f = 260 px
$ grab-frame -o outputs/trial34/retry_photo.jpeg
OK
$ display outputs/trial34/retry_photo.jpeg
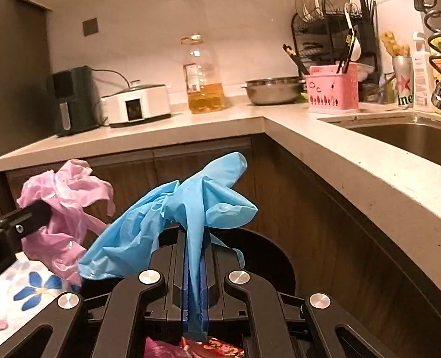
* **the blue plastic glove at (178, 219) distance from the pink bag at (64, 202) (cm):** 10
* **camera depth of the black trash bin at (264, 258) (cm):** 30
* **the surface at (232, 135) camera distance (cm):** 74
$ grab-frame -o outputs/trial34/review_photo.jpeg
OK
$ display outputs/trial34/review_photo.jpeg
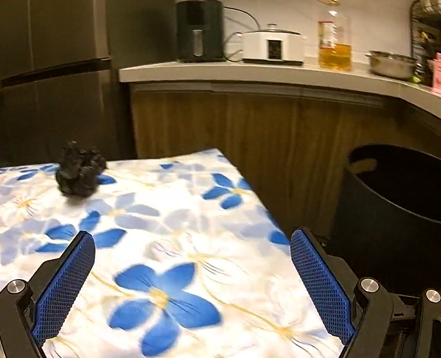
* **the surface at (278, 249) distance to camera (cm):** 28
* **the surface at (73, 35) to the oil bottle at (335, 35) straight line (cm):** 104
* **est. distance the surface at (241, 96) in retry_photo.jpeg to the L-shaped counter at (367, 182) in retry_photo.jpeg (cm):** 109
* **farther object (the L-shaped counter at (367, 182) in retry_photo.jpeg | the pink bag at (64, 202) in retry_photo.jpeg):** L-shaped counter
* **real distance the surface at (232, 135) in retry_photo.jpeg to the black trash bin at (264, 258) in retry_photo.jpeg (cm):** 49
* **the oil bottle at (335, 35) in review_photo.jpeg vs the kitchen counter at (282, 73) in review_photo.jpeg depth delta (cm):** 17
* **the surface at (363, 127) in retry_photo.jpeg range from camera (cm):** 60
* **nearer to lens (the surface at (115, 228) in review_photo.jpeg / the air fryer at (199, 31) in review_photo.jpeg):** surface at (115, 228) in review_photo.jpeg
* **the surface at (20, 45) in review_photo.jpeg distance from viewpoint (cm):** 74
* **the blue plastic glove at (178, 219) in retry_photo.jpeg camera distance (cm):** 12
